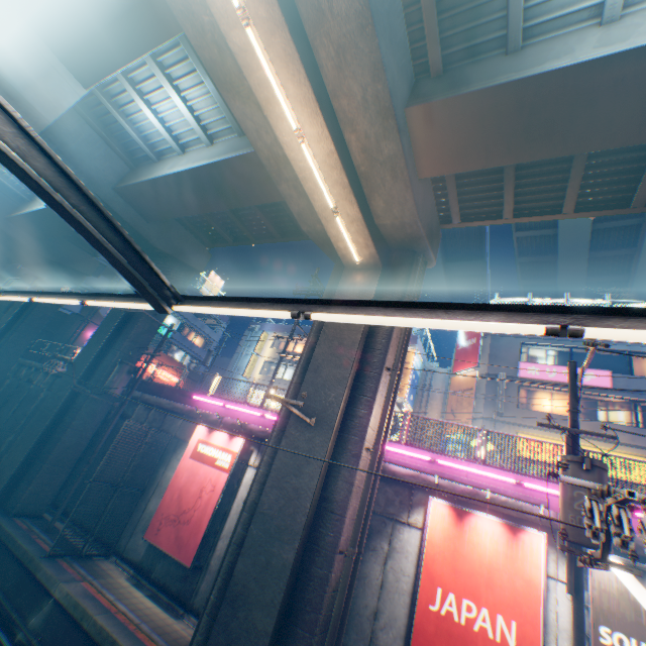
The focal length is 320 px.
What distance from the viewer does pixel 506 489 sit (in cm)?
930

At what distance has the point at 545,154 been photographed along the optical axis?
823cm

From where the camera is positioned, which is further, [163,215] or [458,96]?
[163,215]

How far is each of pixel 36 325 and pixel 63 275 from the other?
170 inches

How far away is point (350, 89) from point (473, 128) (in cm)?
331

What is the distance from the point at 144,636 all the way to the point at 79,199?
1149 centimetres

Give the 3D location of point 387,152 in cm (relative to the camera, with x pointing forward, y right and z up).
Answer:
(863, 171, 455)

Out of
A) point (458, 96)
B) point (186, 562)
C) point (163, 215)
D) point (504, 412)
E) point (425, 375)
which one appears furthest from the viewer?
point (425, 375)

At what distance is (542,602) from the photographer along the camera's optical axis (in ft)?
23.6

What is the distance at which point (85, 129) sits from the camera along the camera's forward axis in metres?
14.2

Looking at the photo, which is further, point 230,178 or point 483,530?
point 230,178

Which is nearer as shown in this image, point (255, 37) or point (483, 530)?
point (255, 37)

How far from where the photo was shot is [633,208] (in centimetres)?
1012

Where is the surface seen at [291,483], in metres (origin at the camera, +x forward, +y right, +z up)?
(8.79, -0.87, -4.38)

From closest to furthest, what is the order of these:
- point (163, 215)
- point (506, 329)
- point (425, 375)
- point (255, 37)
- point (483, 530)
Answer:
point (506, 329), point (255, 37), point (483, 530), point (163, 215), point (425, 375)

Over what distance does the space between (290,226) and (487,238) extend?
87.7 ft

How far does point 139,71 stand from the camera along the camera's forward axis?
11398mm

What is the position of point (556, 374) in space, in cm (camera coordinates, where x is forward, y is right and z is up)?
(1964, 1421, -316)

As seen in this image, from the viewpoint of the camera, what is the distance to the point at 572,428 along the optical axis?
7.90m

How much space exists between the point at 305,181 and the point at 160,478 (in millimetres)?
13506

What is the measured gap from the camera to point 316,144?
8.39 meters

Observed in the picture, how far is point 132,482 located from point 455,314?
16818mm

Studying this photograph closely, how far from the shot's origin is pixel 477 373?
72.7 ft
